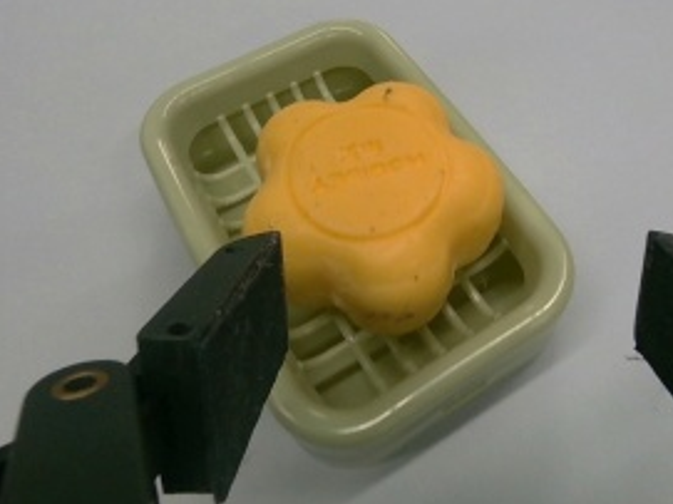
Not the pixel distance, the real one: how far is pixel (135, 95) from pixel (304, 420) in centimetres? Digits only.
15.1
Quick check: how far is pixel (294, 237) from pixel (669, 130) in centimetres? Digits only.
14.7
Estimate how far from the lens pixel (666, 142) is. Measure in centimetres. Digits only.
17.8
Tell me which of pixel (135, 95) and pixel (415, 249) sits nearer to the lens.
pixel (415, 249)
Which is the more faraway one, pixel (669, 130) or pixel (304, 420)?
pixel (669, 130)
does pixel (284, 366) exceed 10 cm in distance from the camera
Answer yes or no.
Yes
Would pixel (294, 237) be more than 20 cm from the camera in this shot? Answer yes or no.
No
